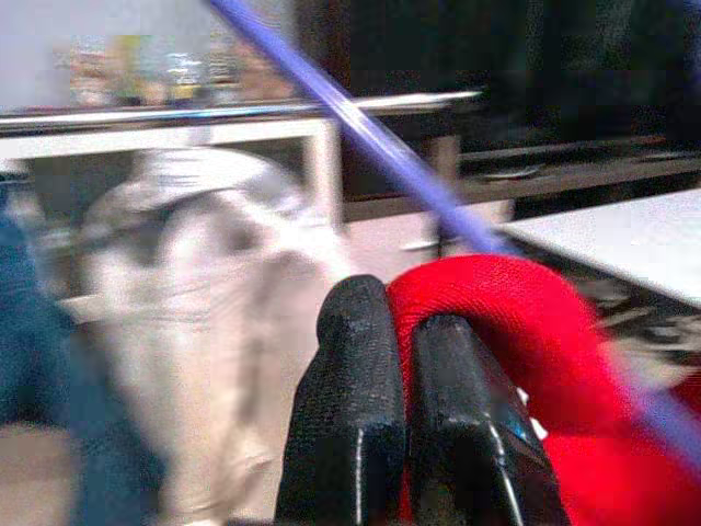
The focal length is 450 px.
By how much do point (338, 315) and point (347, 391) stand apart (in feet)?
0.053

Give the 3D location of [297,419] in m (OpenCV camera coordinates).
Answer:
(-0.008, 0.023, 0.064)

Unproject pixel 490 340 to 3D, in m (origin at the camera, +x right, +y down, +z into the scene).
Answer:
(0.025, 0.014, 0.080)

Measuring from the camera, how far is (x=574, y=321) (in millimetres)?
82

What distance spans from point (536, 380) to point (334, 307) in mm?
42

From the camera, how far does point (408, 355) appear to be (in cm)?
7.4

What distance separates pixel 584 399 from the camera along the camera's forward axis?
0.085m

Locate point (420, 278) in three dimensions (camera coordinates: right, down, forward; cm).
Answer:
(1.2, 0.3, 8.0)

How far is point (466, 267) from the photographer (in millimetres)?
80

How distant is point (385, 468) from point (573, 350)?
0.045m

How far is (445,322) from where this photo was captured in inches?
2.87

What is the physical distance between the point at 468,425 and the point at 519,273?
0.113 feet

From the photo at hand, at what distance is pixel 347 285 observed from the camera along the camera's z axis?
0.268 feet

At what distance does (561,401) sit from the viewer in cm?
8.7

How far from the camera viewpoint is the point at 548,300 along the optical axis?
81 millimetres

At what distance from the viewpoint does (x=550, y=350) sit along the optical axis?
8.1cm
